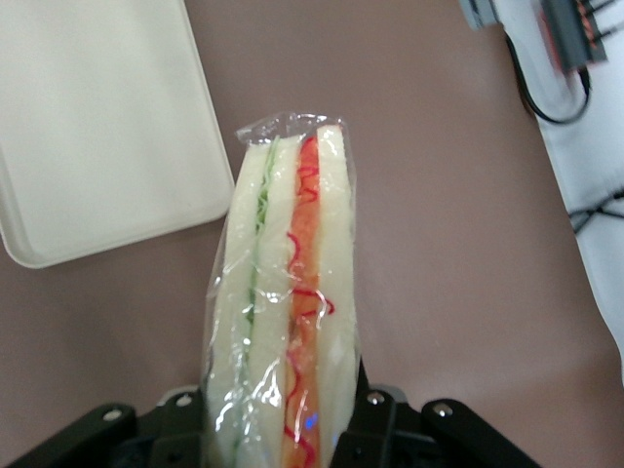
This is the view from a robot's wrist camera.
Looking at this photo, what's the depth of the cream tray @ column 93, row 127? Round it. Along the camera's viewing axis, the cream tray @ column 93, row 127 is 43 centimetres out.
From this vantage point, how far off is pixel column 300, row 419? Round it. Pixel column 300, row 419 has a depth from the camera of 11 centimetres.
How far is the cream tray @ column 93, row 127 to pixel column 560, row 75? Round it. A straight line from the cream tray @ column 93, row 127 to pixel column 560, row 75 would be 56 centimetres long.
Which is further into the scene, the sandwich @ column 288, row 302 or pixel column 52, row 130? Between the sandwich @ column 288, row 302 and pixel column 52, row 130, the more distant from the lens is pixel column 52, row 130.
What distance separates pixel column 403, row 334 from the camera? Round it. Seen from the camera, pixel column 403, row 334 lies at a depth of 45 centimetres.
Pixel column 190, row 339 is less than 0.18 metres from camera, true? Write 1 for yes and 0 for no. 0
